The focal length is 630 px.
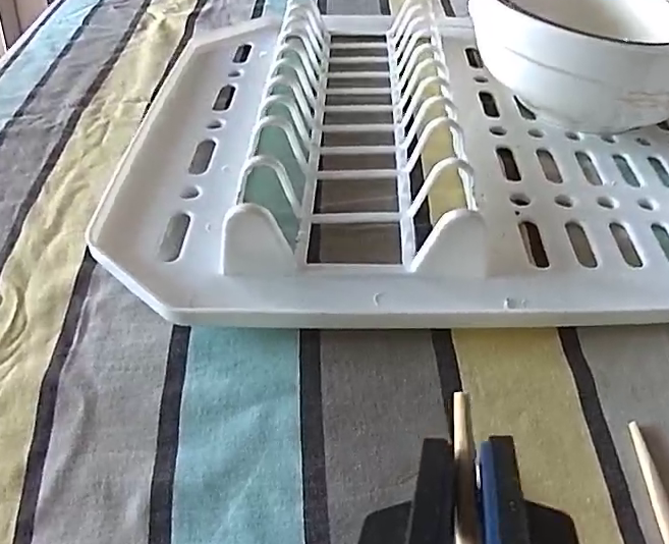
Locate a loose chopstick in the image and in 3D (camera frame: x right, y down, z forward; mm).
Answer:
(666, 530), at (107, 87, 175)

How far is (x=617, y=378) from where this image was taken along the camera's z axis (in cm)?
22.2

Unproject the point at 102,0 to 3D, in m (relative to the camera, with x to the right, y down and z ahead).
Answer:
(-0.227, -0.249, 0.521)

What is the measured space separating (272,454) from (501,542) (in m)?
0.134

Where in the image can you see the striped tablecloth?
[66, 410]

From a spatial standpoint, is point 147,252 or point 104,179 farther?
point 104,179

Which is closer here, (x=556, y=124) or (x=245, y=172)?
(x=245, y=172)

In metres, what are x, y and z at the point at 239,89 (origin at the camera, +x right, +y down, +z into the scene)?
(-0.061, -0.111, 0.371)

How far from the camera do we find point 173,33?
45.3 centimetres

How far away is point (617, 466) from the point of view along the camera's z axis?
0.643ft

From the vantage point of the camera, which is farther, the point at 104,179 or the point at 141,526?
the point at 104,179

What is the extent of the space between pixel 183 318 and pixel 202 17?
327 millimetres

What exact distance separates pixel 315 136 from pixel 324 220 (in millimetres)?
69

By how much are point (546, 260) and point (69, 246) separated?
22.2 cm

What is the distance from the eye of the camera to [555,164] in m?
0.318

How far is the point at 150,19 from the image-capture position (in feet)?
1.556

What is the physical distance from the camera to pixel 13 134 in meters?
0.360

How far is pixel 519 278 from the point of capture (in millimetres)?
250

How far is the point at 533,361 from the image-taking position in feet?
0.754
